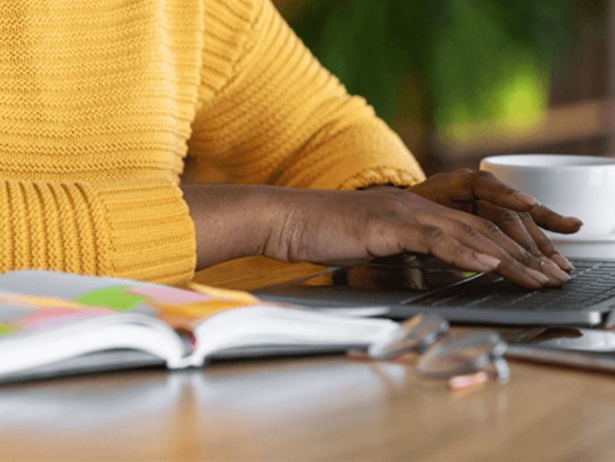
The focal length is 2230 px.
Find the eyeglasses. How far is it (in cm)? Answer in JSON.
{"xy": [446, 351], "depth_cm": 110.9}
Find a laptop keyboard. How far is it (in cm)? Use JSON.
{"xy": [520, 298], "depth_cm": 126.9}
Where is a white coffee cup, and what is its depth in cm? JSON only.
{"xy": [570, 184], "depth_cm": 147.3}
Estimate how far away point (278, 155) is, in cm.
187.9
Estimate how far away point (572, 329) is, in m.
1.21
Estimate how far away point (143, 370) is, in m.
1.12
